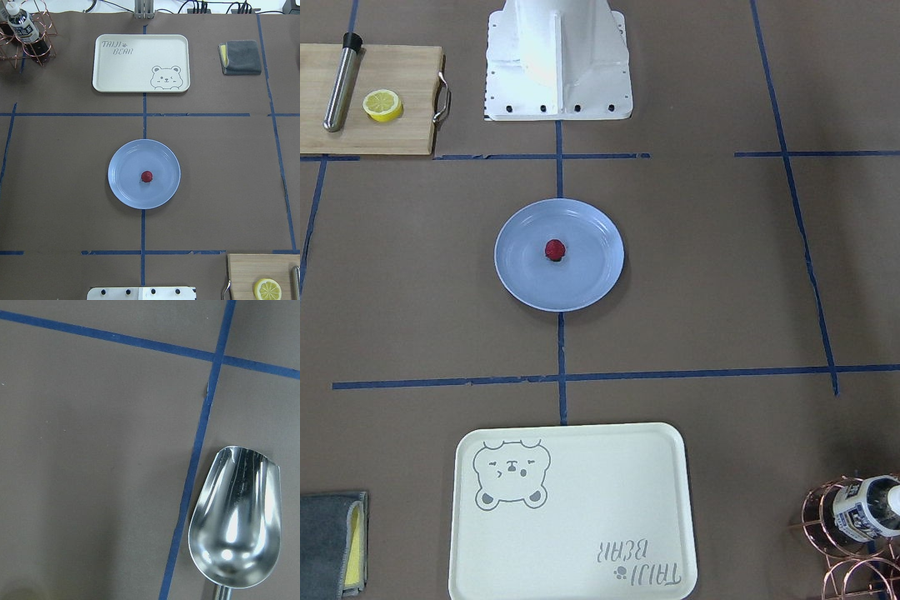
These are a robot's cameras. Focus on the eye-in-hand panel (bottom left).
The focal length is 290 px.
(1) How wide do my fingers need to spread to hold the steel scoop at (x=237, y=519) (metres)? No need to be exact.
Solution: Somewhere near 0.10 metres.
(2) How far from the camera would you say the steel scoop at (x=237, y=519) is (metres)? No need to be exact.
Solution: It's about 0.32 metres away.
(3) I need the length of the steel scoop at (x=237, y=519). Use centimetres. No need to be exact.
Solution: 15 centimetres, roughly.
